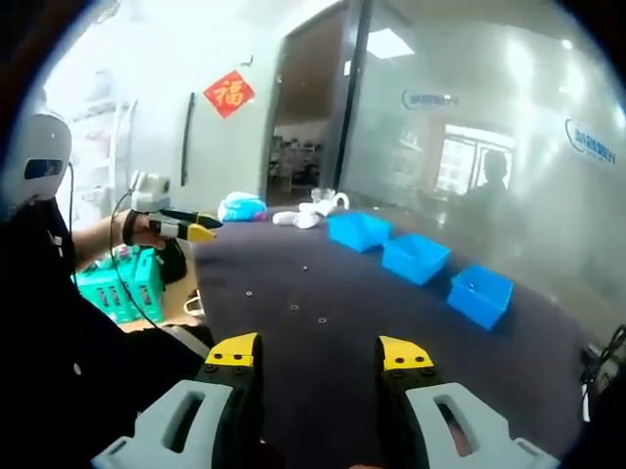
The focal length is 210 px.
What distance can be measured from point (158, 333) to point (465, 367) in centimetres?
51.6

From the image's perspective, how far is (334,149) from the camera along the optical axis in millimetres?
950

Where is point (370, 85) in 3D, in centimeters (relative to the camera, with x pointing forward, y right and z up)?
(74.6, 21.6, 72.4)

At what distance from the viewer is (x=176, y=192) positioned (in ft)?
4.490

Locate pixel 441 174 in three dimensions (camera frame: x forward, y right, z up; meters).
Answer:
(0.609, 0.408, 0.232)

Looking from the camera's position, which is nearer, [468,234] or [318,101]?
[468,234]

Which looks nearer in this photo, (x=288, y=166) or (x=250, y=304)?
(x=250, y=304)

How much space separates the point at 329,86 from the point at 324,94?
0.064m

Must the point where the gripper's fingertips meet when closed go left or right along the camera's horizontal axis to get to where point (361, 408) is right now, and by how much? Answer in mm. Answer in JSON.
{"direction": "right", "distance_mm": 25}

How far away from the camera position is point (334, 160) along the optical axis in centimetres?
96.4

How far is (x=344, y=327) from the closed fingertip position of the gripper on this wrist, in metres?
0.143

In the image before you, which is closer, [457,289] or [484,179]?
[457,289]

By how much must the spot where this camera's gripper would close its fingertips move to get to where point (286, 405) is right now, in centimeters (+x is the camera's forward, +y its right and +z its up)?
(1.8, -4.6, -9.7)

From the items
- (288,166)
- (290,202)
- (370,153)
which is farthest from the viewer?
(290,202)

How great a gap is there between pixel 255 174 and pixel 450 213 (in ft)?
5.100

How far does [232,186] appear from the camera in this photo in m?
1.610

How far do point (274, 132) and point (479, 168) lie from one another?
1596 millimetres

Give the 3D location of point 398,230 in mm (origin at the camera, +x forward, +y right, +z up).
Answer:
(725, 274, 41)

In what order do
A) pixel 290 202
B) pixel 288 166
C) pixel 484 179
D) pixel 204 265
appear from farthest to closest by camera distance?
pixel 290 202 → pixel 288 166 → pixel 484 179 → pixel 204 265

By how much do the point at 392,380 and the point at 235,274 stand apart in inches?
12.74

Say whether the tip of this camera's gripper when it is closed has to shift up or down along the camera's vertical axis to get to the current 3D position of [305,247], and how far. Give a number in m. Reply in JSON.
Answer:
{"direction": "up", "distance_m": 0.041}

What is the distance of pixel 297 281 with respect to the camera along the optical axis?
0.344m

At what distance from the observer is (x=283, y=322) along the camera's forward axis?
25.0cm

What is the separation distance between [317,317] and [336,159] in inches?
33.41

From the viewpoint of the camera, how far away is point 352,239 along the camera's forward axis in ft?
1.660

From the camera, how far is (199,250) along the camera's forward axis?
38.4cm

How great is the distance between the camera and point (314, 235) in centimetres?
54.7
